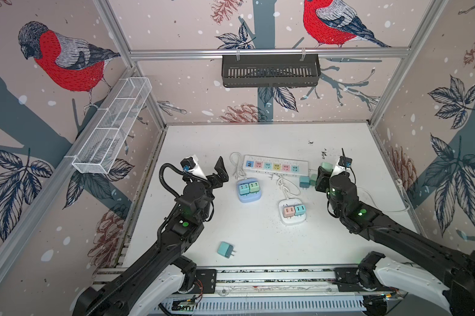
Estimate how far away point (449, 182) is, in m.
0.76
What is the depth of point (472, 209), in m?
0.68
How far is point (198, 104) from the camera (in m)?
1.19
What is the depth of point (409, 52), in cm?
93.1
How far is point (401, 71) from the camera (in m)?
1.00
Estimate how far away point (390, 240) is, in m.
0.53
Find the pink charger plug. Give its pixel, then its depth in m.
(288, 212), 0.830 m
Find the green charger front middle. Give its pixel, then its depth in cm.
(253, 187), 90.3 cm
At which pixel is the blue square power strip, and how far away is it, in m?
(254, 197), 0.931 m
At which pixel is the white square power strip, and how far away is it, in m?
(292, 210), 0.832 m
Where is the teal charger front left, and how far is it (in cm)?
(244, 188), 89.3 cm
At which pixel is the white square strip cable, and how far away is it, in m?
(288, 188), 0.967 m
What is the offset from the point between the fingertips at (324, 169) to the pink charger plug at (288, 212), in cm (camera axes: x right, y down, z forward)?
-13.3, 16.3, 0.5
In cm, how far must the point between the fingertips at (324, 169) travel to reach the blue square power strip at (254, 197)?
31.3
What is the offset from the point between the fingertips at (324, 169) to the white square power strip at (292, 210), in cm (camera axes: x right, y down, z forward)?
-12.1, 15.8, 0.6
